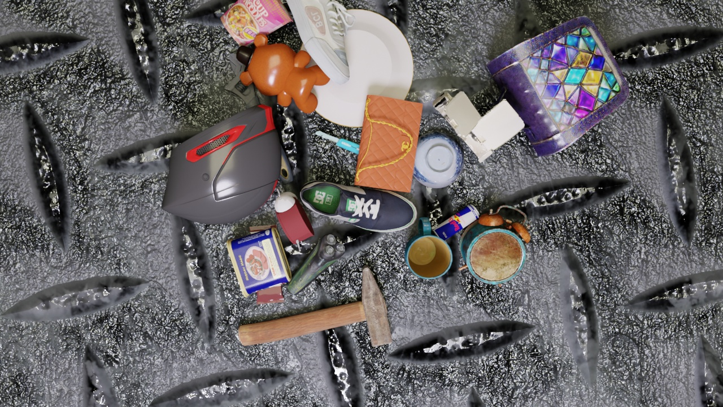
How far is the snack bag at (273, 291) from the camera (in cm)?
104.2
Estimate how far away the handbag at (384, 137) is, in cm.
99.5
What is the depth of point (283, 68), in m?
0.928
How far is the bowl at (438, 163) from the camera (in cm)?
101.9
